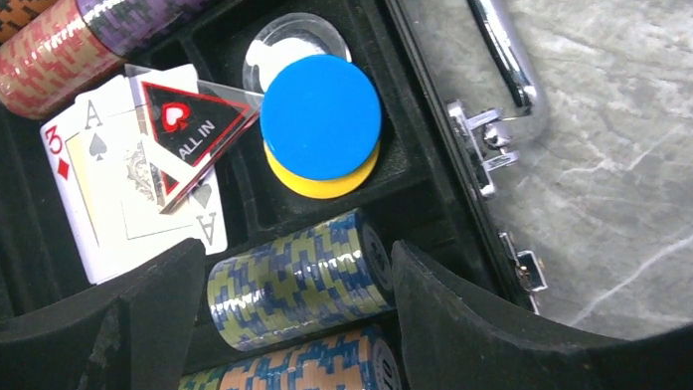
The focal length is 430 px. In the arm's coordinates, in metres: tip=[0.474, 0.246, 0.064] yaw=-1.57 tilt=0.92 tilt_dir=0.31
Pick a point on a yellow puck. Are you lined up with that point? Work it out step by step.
Yellow puck: at (323, 190)
Spot straight below the gripper: (304, 247)
Gap right in the image ~ -0.002 m
Gap up in the image ~ 0.020 m
Image right, in the arm's axes = (cos(yaw), sin(yaw)) = (cos(-1.57), sin(-1.57)) = (0.001, -1.000)
Image up, in the arm's axes = (-sin(yaw), cos(yaw)) = (1.000, 0.001)
Move = gap right * image right + gap up * image up = -0.002 * (0.001, -1.000) + 0.020 * (1.000, 0.001) = (0.020, 0.002) m
Goal = tip + move = (0.474, 0.246) + (0.020, 0.002) = (0.494, 0.248) m
Length of the move = sqrt(0.020**2 + 0.002**2) = 0.02010 m
Lined up (within 0.02 m)? 0.02010 >= 0.02, so no
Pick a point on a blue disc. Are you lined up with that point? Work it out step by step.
Blue disc: at (320, 113)
Spot straight below the gripper: (304, 247)
Gap right in the image ~ 0.000 m
Gap up in the image ~ 0.051 m
Image right, in the arm's axes = (cos(yaw), sin(yaw)) = (cos(-1.57), sin(-1.57)) = (0.001, -1.000)
Image up, in the arm's axes = (-sin(yaw), cos(yaw)) = (1.000, 0.001)
Move = gap right * image right + gap up * image up = 0.000 * (0.001, -1.000) + 0.051 * (1.000, 0.001) = (0.051, 0.000) m
Goal = tip + move = (0.474, 0.246) + (0.051, 0.000) = (0.525, 0.246) m
Length of the move = sqrt(0.051**2 + 0.000**2) = 0.051 m
Lined up (within 0.02 m)? 0.051 >= 0.02, so no
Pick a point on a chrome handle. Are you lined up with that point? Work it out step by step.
Chrome handle: at (528, 122)
Spot straight below the gripper: (304, 247)
Gap right in the image ~ 0.076 m
Gap up in the image ~ 0.046 m
Image right, in the arm's axes = (cos(yaw), sin(yaw)) = (cos(-1.57), sin(-1.57)) = (0.001, -1.000)
Image up, in the arm's axes = (-sin(yaw), cos(yaw)) = (1.000, 0.001)
Move = gap right * image right + gap up * image up = 0.076 * (0.001, -1.000) + 0.046 * (1.000, 0.001) = (0.046, -0.076) m
Goal = tip + move = (0.474, 0.246) + (0.046, -0.076) = (0.520, 0.170) m
Length of the move = sqrt(0.046**2 + (-0.076)**2) = 0.089 m
Lined up (within 0.02 m)? 0.089 >= 0.02, so no
